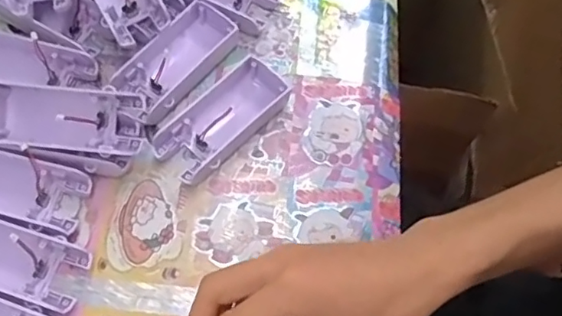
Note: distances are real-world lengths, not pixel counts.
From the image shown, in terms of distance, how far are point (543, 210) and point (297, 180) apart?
0.566 ft

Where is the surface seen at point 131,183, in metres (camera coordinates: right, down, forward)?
(-0.113, 0.019, 0.424)

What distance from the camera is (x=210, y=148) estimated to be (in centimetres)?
42.6

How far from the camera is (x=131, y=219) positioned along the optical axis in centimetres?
41.2

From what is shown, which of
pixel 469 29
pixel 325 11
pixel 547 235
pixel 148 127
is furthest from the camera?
pixel 469 29

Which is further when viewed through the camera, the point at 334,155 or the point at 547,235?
the point at 334,155

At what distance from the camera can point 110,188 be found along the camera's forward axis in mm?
421

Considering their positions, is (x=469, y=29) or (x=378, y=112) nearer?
(x=378, y=112)

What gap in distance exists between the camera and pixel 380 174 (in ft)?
1.467

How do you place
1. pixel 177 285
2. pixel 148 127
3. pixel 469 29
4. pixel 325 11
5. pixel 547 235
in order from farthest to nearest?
pixel 469 29
pixel 325 11
pixel 148 127
pixel 177 285
pixel 547 235

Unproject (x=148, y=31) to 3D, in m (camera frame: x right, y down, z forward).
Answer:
(-0.106, -0.101, 0.452)

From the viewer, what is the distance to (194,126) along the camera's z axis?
43.9 centimetres

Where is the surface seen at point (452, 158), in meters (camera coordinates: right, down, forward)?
(0.260, 0.001, 0.870)

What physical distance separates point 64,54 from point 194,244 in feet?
0.593

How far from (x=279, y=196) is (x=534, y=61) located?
1.388 feet

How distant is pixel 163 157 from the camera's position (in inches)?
16.54

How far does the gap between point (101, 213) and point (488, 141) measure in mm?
524

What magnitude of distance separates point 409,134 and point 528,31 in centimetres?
21.4

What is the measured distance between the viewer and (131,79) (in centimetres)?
44.3

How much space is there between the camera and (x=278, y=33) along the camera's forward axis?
19.06 inches

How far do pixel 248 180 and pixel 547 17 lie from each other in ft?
1.523

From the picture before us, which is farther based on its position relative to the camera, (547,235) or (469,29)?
(469,29)

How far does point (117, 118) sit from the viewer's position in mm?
422
